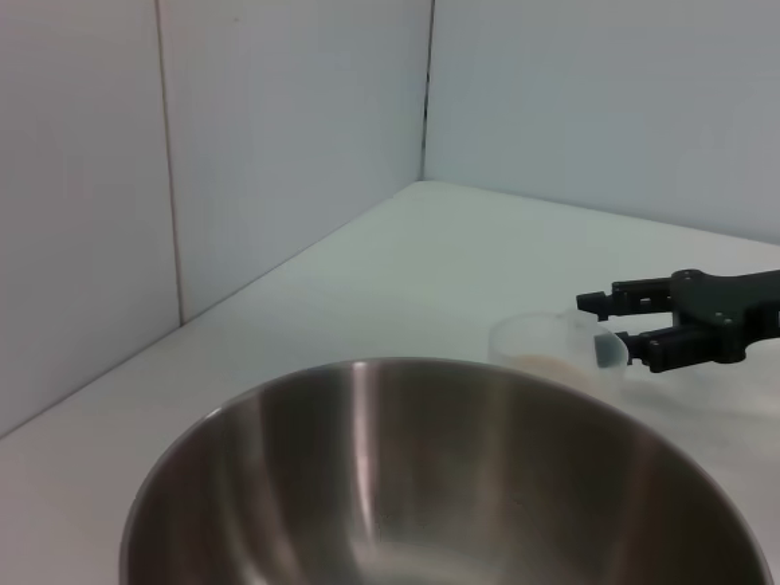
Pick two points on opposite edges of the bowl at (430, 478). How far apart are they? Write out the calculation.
Real size ≈ 21.3 cm
Edges: (151, 471), (704, 471)
Size in pixels = 704 - 151 = 553 px
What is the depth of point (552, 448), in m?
0.377
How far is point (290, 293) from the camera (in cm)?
64.8
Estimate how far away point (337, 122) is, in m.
0.719
